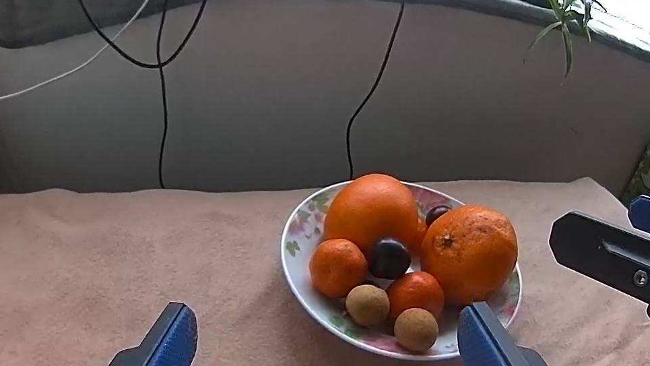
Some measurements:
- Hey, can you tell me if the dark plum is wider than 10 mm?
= Yes
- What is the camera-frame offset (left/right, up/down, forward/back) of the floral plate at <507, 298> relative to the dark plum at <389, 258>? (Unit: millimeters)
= 90 to the right, then 34 down, then 14 forward
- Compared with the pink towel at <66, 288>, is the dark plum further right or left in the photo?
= right
